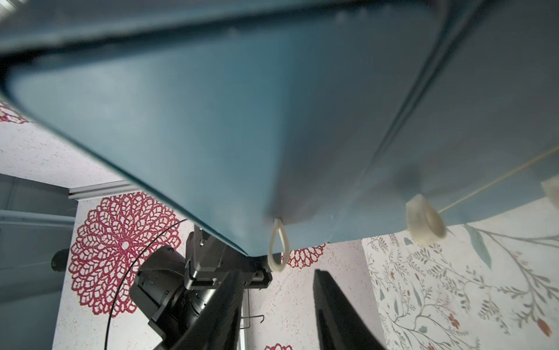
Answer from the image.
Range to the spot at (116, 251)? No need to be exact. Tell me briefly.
The depth of the spot at (116, 251) is 65 cm.
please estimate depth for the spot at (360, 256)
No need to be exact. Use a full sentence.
Looking through the camera, the spot at (360, 256) is about 60 cm away.
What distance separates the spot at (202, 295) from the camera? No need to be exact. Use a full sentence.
From the viewpoint of this photo, the spot at (202, 295) is 26 cm away.
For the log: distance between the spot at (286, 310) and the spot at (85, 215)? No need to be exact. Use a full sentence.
The distance of the spot at (286, 310) from the spot at (85, 215) is about 75 cm.
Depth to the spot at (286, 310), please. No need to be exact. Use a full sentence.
The estimated depth of the spot at (286, 310) from the camera is 57 cm.
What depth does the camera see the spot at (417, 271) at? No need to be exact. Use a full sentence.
Looking through the camera, the spot at (417, 271) is about 30 cm away.
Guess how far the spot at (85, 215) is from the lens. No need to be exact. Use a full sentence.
The image puts the spot at (85, 215) at a depth of 69 cm.
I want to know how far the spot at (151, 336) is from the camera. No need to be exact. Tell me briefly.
The depth of the spot at (151, 336) is 57 cm.
